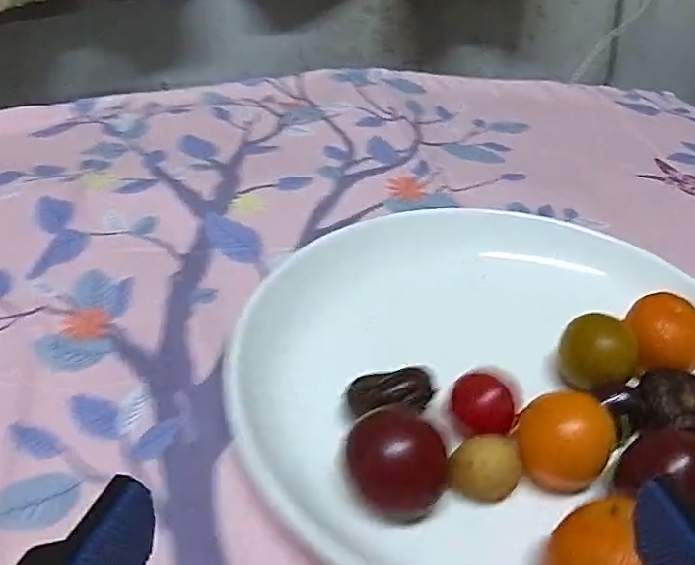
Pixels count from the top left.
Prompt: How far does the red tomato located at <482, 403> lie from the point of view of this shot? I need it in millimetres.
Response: 223 millimetres.

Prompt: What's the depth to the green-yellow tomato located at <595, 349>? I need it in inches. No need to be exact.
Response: 10 inches.

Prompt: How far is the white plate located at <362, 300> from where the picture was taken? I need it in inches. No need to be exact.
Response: 12 inches.

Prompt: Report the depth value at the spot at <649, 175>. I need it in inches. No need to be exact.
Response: 19 inches.

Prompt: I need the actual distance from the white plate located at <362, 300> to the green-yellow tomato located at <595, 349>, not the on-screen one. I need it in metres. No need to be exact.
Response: 0.12 metres.

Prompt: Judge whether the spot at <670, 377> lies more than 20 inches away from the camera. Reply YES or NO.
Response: NO.

